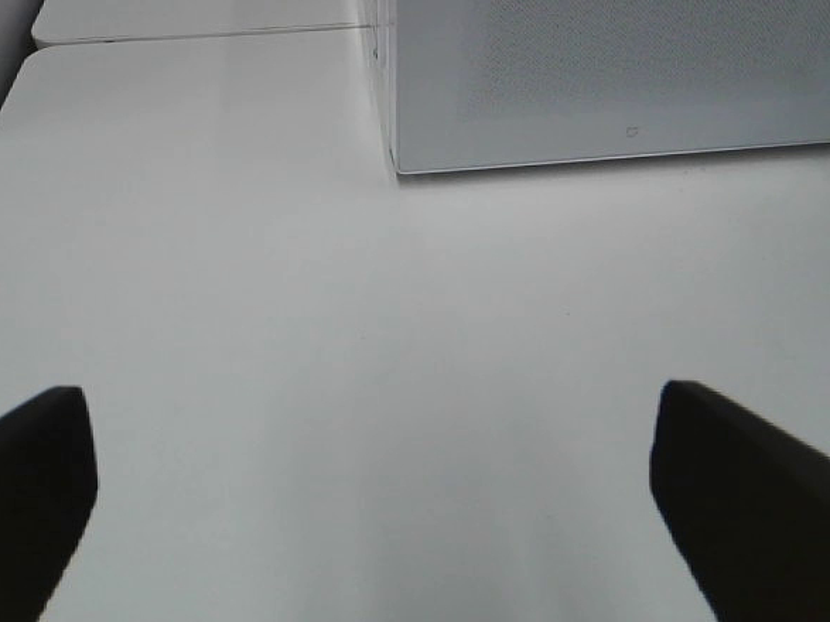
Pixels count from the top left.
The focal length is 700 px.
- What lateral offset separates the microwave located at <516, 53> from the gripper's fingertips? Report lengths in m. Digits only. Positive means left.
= -0.098
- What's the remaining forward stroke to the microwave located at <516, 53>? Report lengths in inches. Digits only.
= 14.6
